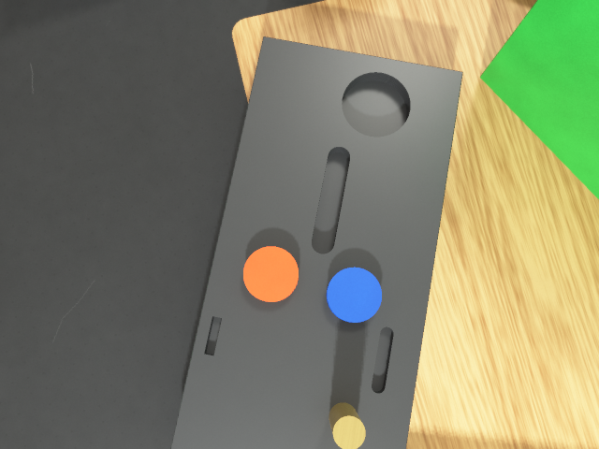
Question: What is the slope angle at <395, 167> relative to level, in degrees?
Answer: Around 0 deg

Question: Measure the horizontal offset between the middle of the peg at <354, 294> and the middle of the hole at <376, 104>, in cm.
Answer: Around 10.2 centimeters

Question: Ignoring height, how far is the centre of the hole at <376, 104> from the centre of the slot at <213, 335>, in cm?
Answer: Around 14.6 centimeters

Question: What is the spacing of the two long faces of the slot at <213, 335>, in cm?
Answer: Around 0.5 centimeters

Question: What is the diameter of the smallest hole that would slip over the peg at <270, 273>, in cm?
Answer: Around 2.7 centimeters

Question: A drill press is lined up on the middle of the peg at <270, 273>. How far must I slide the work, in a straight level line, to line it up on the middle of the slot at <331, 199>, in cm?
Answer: Around 4.9 centimeters

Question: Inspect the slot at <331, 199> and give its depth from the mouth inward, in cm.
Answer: Around 1.0 centimeters

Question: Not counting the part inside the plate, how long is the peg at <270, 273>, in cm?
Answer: Around 0.7 centimeters

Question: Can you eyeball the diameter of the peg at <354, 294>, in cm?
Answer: Around 2.7 centimeters

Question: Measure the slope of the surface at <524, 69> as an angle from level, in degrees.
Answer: Around 90 deg

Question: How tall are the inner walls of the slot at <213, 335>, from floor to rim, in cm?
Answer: Around 0.5 centimeters

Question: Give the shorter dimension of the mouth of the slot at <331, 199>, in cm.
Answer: Around 1.2 centimeters

